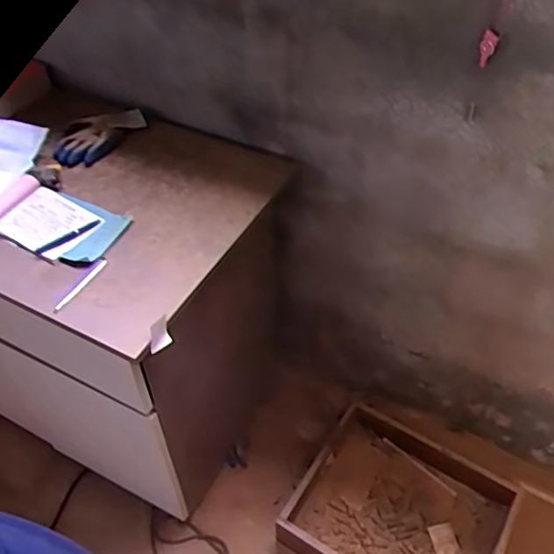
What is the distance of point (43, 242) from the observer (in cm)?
112.6

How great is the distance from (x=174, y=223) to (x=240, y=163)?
23.3cm

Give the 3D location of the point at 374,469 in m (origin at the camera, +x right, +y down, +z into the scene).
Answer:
(0.286, 0.563, 1.728)

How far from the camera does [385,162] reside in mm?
1230

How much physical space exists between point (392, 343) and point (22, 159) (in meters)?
1.081

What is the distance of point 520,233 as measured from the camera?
1.208m

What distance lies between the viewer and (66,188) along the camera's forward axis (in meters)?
1.204

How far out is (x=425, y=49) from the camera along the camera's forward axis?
1.048 m

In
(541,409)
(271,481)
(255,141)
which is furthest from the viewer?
(271,481)

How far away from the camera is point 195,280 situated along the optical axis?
3.461 feet

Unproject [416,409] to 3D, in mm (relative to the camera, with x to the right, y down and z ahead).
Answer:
(432, 410, 1824)

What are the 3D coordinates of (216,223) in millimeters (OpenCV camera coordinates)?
(-119, -105, 1167)

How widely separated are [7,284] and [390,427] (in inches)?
47.47

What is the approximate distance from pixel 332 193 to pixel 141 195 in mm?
423

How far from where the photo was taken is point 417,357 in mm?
1693

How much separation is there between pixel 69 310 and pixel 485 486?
1.312 meters

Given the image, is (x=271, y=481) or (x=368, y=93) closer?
(x=368, y=93)

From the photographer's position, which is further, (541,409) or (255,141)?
(541,409)

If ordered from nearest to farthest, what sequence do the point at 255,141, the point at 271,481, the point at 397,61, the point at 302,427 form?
the point at 397,61 → the point at 255,141 → the point at 271,481 → the point at 302,427

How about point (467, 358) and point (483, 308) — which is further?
point (467, 358)

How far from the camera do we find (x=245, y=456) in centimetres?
179.3

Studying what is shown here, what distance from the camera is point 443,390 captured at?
1.722 metres

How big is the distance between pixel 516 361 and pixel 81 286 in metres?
1.078
